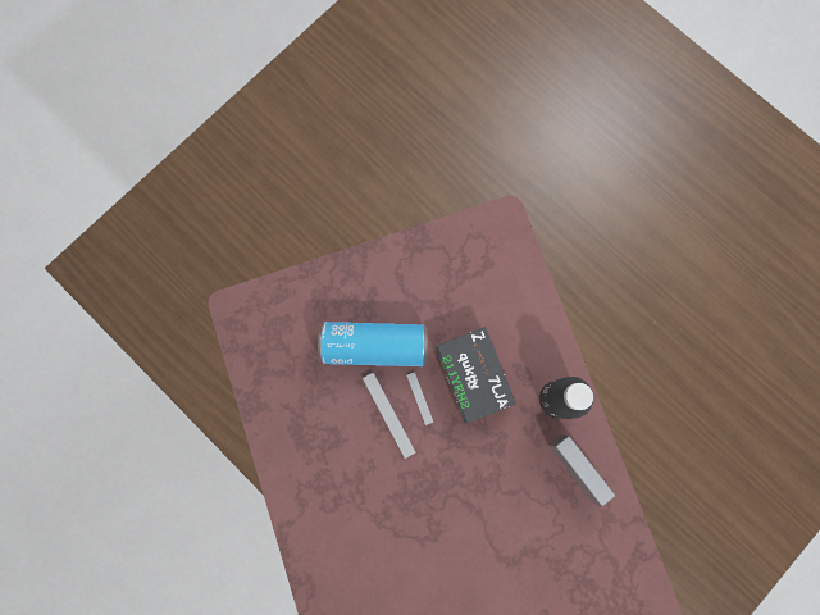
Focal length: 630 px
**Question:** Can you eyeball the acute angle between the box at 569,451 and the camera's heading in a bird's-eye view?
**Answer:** ~38 degrees.

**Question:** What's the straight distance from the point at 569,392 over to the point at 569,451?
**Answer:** ~3.6 inches.

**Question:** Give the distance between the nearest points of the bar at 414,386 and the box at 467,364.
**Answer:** ~1.4 inches.

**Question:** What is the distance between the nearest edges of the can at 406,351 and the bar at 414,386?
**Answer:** ~0.5 inches.

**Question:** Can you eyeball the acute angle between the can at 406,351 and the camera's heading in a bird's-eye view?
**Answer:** ~90 degrees.

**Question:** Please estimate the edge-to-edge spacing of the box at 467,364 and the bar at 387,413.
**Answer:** ~2.8 inches.

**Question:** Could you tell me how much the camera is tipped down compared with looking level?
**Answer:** ~80 degrees.

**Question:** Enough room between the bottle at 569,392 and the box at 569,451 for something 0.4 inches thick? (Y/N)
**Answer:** Y.

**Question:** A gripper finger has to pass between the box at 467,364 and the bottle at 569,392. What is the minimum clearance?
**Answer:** ~1.4 inches.

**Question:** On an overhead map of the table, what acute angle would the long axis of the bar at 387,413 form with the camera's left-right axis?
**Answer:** ~62 degrees.

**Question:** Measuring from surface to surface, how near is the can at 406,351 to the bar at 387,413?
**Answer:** ~0.5 inches.

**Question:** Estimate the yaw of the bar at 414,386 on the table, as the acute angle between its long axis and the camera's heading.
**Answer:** ~22 degrees.

